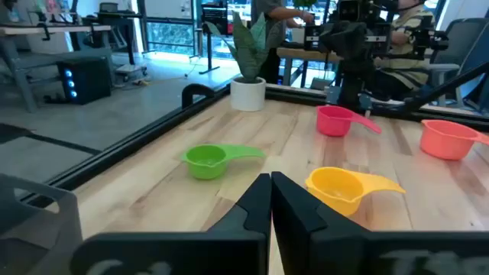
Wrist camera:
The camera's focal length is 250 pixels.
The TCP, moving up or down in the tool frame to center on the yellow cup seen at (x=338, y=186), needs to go 5.0 inches down.
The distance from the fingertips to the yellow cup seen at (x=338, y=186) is 11.0 inches.
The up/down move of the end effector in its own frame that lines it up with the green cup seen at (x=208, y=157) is 4.5 inches down.
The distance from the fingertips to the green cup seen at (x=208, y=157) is 12.4 inches.
